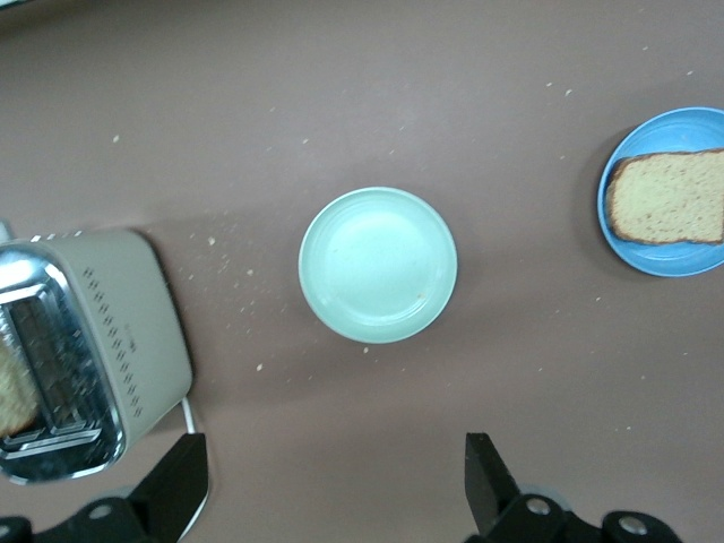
what depth is the spot at 114,187 at
Tell me briefly.
The spot at 114,187 sits about 57.6 cm away.
Does the spot at 138,437 appear closer to the camera than the spot at 557,488 in this picture? Answer yes or no.
yes
Taking 110 cm as the threshold, is the spot at 247,87 beyond it from the camera? Answer yes or no.
no
